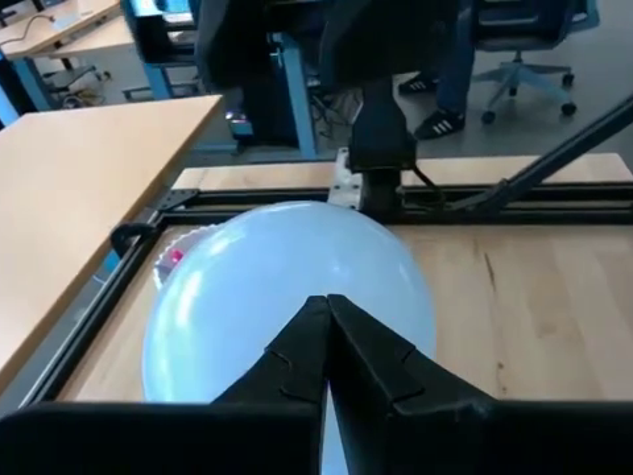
Prompt: Which is nearer to us in this shot, the point at (36, 308) or the point at (107, 376)?
Response: The point at (107, 376).

Prompt: Estimate how far from the lens the point at (53, 54) is. Measure in inches.
Response: 77.8 inches.

Prompt: What is the depth value of the point at (551, 104)? Measure in inches.
Response: 96.0 inches.

Prompt: Give me the range from the camera to the point at (17, 131). Measure in inches.
Response: 48.6 inches.

Prompt: What's the distance to the point at (373, 211) from the camera position? Measure in inches.
Response: 24.7 inches.

Prompt: What's the range from the camera to the point at (347, 191)? Measure in inches.
Response: 26.3 inches.

Prompt: Find the distance between the point at (551, 104) and the point at (17, 131). Measure in inches.
Response: 100.4 inches.

